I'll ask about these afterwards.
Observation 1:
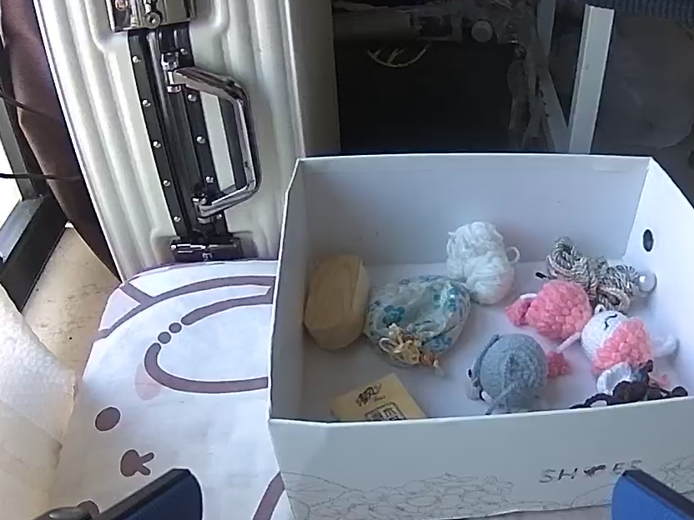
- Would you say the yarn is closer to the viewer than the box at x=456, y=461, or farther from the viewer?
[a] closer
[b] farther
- [b]
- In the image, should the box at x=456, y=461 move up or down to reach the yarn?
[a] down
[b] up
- [b]
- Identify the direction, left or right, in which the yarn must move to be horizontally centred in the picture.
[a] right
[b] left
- [b]
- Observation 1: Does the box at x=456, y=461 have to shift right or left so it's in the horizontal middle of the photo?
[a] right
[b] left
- [b]
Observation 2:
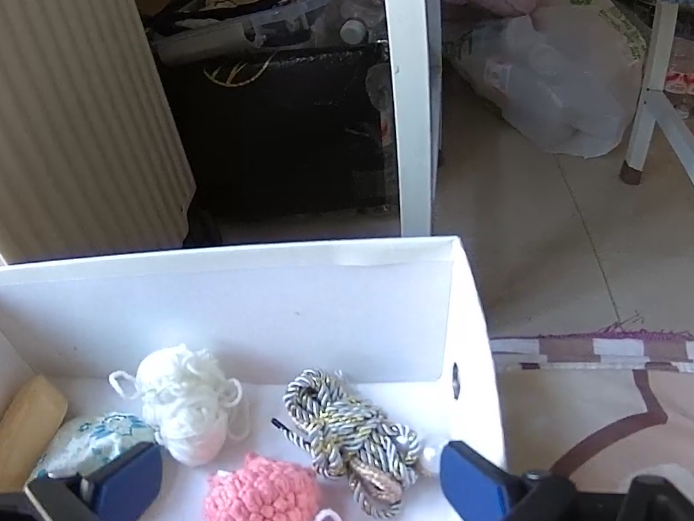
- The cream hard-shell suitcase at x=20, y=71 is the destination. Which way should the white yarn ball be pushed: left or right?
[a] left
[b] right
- [a]
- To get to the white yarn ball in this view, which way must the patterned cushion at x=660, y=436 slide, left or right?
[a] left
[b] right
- [a]
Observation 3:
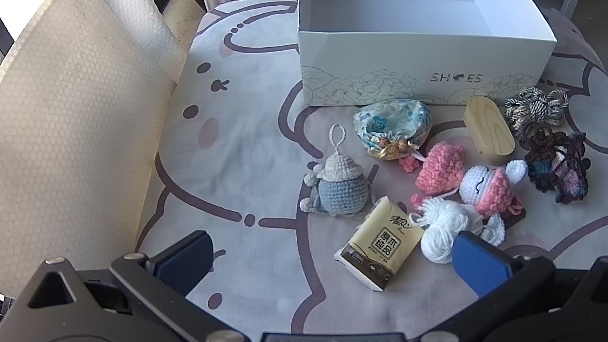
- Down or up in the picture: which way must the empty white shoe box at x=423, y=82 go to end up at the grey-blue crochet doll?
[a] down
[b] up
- [a]
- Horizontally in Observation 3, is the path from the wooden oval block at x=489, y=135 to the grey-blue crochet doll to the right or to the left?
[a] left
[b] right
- [a]
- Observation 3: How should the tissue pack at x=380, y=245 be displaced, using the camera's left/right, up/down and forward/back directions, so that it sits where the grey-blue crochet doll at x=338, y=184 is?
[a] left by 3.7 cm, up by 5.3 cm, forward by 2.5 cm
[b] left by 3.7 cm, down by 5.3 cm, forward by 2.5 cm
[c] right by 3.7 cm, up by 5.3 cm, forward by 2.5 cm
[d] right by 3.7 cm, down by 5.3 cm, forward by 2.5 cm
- [a]
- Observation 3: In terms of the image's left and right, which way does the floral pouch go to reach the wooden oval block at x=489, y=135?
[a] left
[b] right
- [b]
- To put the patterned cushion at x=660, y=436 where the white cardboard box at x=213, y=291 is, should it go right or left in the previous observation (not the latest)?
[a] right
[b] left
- [b]
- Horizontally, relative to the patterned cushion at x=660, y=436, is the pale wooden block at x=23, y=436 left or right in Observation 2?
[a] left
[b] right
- [a]
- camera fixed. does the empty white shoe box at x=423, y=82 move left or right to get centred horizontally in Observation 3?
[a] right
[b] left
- [b]
